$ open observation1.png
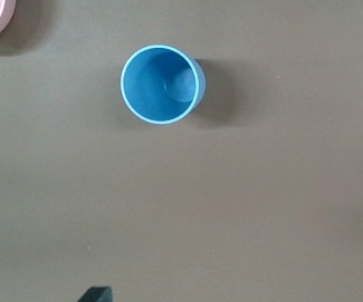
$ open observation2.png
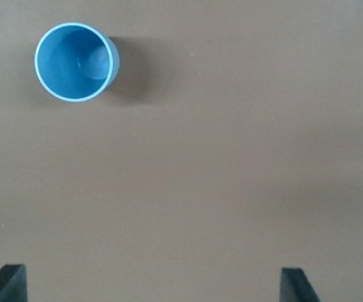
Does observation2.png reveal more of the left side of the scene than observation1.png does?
no
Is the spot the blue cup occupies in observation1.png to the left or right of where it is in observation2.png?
right
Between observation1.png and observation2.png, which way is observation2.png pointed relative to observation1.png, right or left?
right
